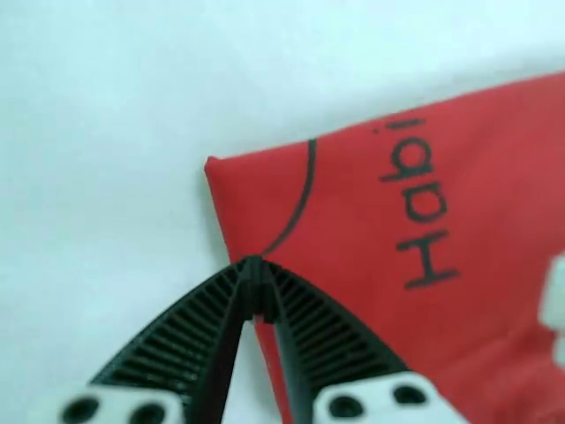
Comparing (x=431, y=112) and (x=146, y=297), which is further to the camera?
(x=146, y=297)

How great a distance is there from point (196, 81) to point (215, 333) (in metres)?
0.10

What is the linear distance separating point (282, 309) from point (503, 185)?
103 mm

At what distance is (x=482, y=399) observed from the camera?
164 mm

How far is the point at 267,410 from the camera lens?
0.18 metres

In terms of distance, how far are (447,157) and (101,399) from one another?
13.2 cm

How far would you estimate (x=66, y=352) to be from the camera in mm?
179

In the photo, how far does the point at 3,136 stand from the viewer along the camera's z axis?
0.531 feet

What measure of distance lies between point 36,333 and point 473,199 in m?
0.19

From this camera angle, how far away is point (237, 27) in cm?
15.3

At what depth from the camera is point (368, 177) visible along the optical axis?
149mm

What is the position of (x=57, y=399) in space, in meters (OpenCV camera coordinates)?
(-0.040, 0.034, 0.072)

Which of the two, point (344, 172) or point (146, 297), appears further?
point (146, 297)

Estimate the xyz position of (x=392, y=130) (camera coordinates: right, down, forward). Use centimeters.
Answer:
(4.1, -3.0, 14.7)

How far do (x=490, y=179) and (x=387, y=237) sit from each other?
1.72 inches

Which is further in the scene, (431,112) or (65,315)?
(65,315)

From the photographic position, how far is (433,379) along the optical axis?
0.16 metres

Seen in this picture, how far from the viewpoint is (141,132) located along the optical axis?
0.526 ft

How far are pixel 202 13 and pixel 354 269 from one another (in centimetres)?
11.3

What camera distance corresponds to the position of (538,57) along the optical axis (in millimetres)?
152

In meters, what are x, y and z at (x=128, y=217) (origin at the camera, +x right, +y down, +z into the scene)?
(-0.064, 0.003, 0.167)
